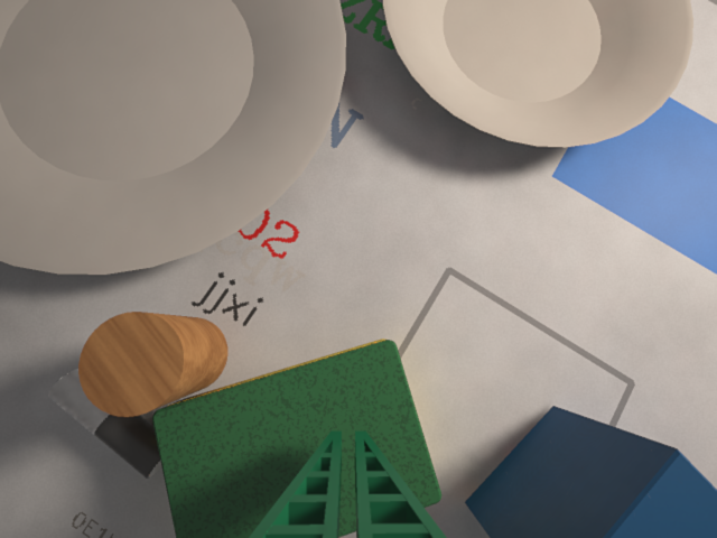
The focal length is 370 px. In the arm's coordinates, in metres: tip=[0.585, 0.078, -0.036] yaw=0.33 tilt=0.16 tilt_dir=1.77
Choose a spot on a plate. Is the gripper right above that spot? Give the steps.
Plate: at (155, 122)
Going straight down, the gripper lands at: (347, 438)
Gap right in the picture ≈ -0.088 m
Gap up in the picture ≈ 0.132 m
Picture right, in the arm's axes = (cos(yaw), sin(yaw)) = (cos(0.33), sin(0.33)) = (0.946, 0.324)
Picture up, in the arm's axes = (-sin(yaw), cos(yaw)) = (-0.324, 0.946)
Move = gap right × picture right + gap up × picture up = -0.088 × (0.946, 0.324) + 0.132 × (-0.324, 0.946) = (-0.126, 0.096) m
Target = tip + move = (0.585, 0.078) + (-0.126, 0.096) = (0.459, 0.174) m
Length of the move = √((-0.126)² + 0.096²) = 0.158 m
Lined up (within 0.02 m)? 0.158 ≥ 0.02, so no
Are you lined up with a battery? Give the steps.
Battery: at (110, 428)
Going straight down, the gripper lands at: (347, 438)
Gap right in the picture ≈ -0.088 m
Gap up in the picture ≈ 0.002 m
Picture right, in the arm's axes = (cos(yaw), sin(yaw)) = (cos(0.33), sin(0.33)) = (0.946, 0.324)
Picture up, in the arm's axes = (-sin(yaw), cos(yaw)) = (-0.324, 0.946)
Move = gap right × picture right + gap up × picture up = -0.088 × (0.946, 0.324) + 0.002 × (-0.324, 0.946) = (-0.084, -0.027) m
Target = tip + move = (0.585, 0.078) + (-0.084, -0.027) = (0.501, 0.051) m
Length of the move = √((-0.084)² + (-0.027)²) = 0.088 m
Lined up (within 0.02 m)? 0.088 ≥ 0.02, so no
